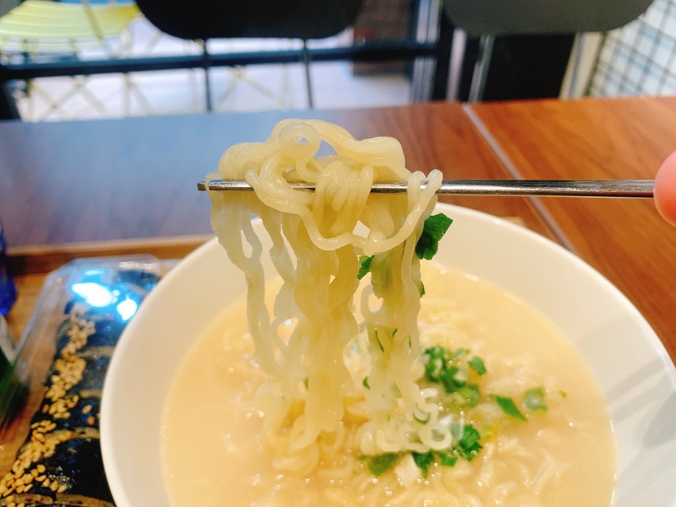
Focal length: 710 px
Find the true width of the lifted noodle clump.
5.8 centimeters

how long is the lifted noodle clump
11.1 centimeters

